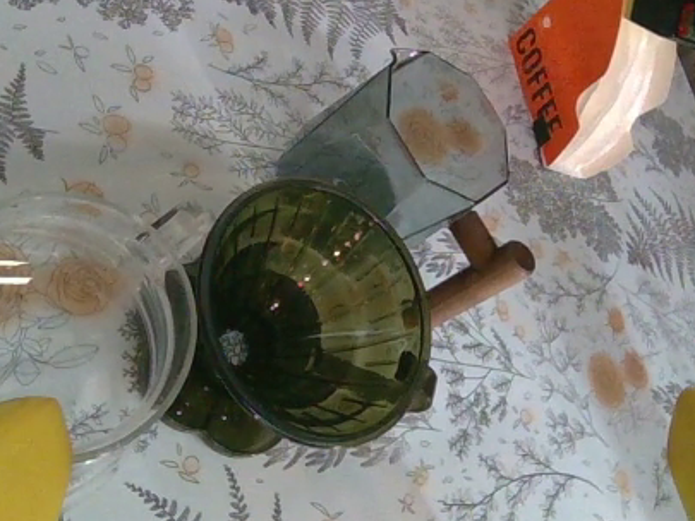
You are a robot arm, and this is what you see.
Determine the left-right offset of the wooden handle at (x=496, y=268) from the fingertips. Measure in centimetres. Leave out the unit. Count right as positive. 6.6
How much further along its pointing direction must the tool tip go to reach the level of the wooden handle at (x=496, y=268), in centimetres? Leave out the unit. 20.5
